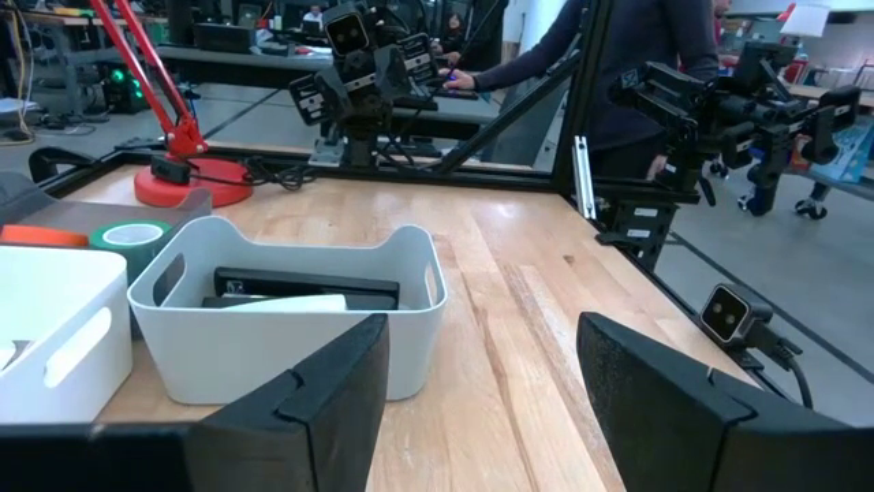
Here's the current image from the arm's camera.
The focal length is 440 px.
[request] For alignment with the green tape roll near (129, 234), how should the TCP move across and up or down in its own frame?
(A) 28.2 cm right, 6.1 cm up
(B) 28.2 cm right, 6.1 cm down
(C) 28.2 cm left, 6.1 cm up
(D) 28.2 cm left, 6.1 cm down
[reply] (D) 28.2 cm left, 6.1 cm down
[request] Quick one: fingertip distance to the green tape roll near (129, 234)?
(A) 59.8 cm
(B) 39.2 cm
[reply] (B) 39.2 cm
